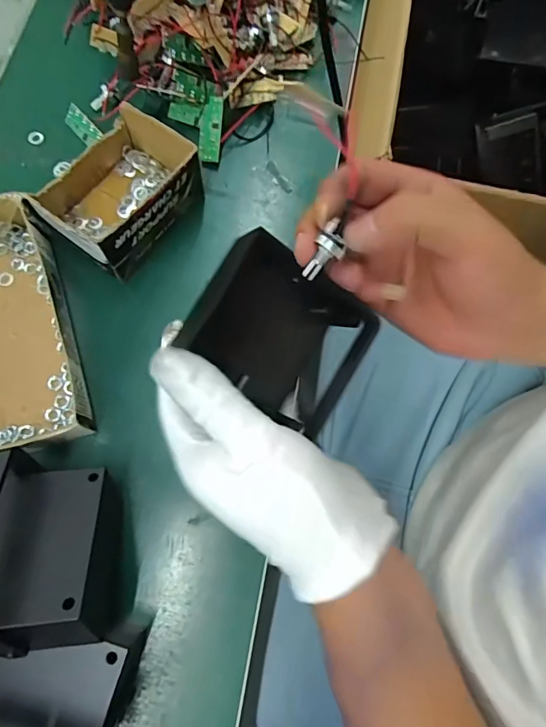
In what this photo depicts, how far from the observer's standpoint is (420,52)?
42.4 cm

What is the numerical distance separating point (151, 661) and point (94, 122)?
395 millimetres

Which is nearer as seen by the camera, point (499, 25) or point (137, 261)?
point (137, 261)

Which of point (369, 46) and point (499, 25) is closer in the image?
point (499, 25)

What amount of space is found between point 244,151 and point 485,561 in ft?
1.17

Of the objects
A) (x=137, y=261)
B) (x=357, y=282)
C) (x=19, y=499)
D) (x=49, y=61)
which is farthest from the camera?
(x=49, y=61)

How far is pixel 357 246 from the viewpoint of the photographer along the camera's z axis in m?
0.22

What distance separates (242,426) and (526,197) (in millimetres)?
318

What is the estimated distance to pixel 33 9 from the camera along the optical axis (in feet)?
1.35

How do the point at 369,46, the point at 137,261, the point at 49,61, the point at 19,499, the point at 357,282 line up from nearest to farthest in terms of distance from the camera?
the point at 357,282, the point at 19,499, the point at 137,261, the point at 49,61, the point at 369,46

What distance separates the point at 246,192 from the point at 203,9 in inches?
5.03

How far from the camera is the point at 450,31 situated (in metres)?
0.42

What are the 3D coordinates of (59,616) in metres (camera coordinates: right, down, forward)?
(-0.101, 0.119, 0.214)

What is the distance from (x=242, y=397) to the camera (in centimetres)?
21.1

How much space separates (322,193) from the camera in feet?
0.74

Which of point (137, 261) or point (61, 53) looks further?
point (61, 53)

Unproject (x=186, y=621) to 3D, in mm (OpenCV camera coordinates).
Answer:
(-54, 161, 282)

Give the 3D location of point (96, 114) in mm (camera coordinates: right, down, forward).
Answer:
(-149, -210, 381)

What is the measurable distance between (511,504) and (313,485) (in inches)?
6.72

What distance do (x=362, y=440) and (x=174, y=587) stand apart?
0.745ft

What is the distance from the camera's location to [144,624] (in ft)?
0.92

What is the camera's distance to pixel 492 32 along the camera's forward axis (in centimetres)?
40.6

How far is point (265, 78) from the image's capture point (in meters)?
0.38
